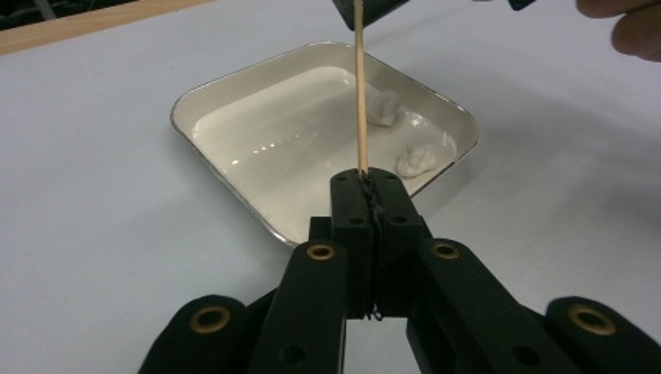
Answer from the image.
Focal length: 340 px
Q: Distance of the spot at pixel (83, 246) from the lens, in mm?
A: The camera is 165 mm from the spot at pixel (83, 246).
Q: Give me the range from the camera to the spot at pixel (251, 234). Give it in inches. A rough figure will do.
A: It's roughly 7 in from the lens.
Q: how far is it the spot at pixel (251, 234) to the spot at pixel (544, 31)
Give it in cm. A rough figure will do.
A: It's about 36 cm.
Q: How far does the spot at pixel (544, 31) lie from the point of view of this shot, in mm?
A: 341 mm.
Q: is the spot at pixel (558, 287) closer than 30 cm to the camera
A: yes
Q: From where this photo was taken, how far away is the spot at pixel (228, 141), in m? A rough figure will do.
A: The spot at pixel (228, 141) sits about 0.22 m away.
